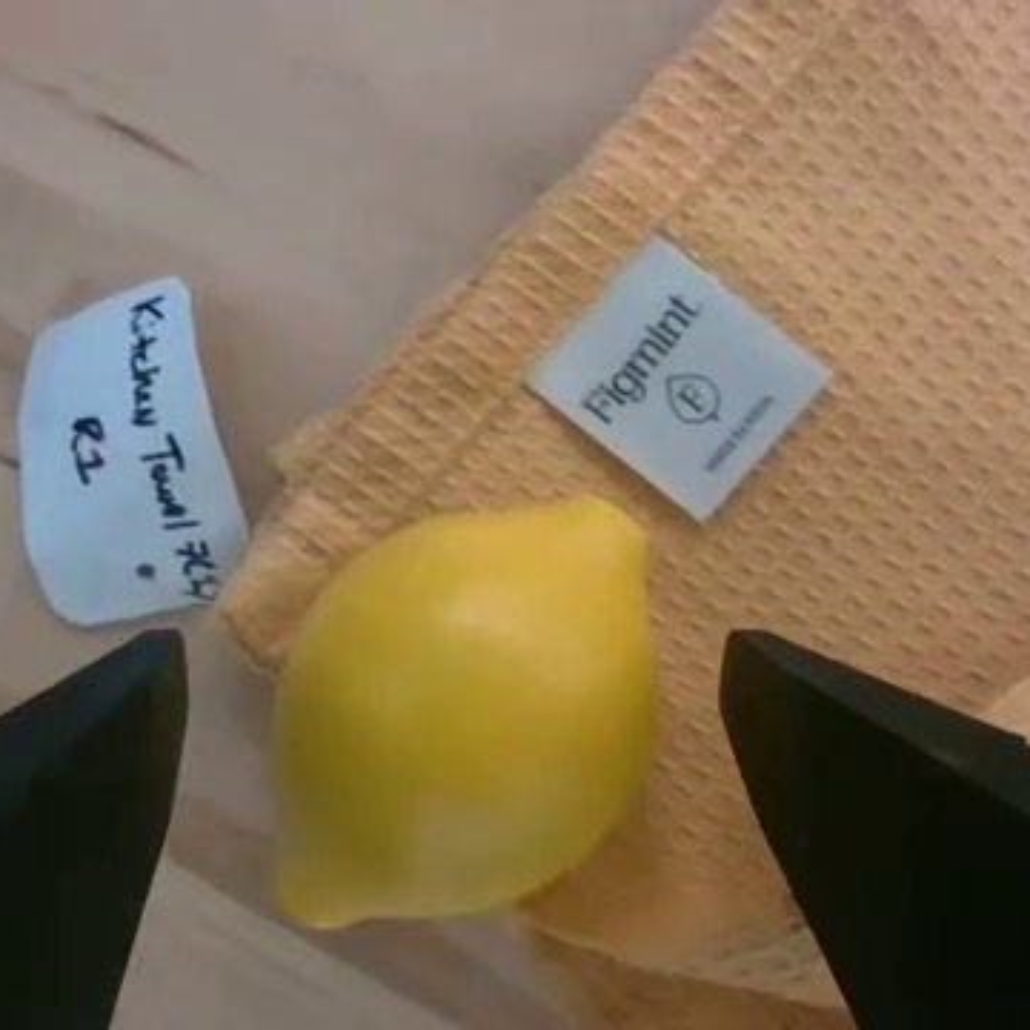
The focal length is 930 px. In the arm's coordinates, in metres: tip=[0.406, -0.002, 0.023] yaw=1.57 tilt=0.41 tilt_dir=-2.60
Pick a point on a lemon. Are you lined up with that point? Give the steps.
Lemon: pixel (470, 670)
Going straight down, the gripper lands at: (481, 667)
Offset right in the picture ≈ 0.000 m
Offset up in the picture ≈ 0.001 m
Picture right, in the arm's axes = (cos(yaw), sin(yaw)) = (cos(1.57), sin(1.57)) = (0.001, 1.000)
Picture up, in the arm's axes = (-sin(yaw), cos(yaw)) = (-1.000, 0.001)
Move = offset right × picture right + offset up × picture up = 0.000 × (0.001, 1.000) + 0.001 × (-1.000, 0.001) = (-0.001, 0.000) m
Goal = tip + move = (0.406, -0.002) + (-0.001, 0.000) = (0.405, -0.002) m
Distance to move = √((-0.001)² + 0.000²) = 0.001 m
Lined up (within 0.02 m)? 0.001 < 0.02, so yes
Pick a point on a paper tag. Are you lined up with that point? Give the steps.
Paper tag: pixel (673, 373)
Going straight down, the gripper lands at: (481, 667)
Offset right in the picture ≈ 0.023 m
Offset up in the picture ≈ 0.036 m
Picture right, in the arm's axes = (cos(yaw), sin(yaw)) = (cos(1.57), sin(1.57)) = (0.001, 1.000)
Picture up, in the arm's axes = (-sin(yaw), cos(yaw)) = (-1.000, 0.001)
Move = offset right × picture right + offset up × picture up = 0.023 × (0.001, 1.000) + 0.036 × (-1.000, 0.001) = (-0.036, 0.023) m
Goal = tip + move = (0.406, -0.002) + (-0.036, 0.023) = (0.370, 0.021) m
Distance to move = √((-0.036)² + 0.023²) = 0.043 m
Lined up (within 0.02 m)? 0.043 ≥ 0.02, so no
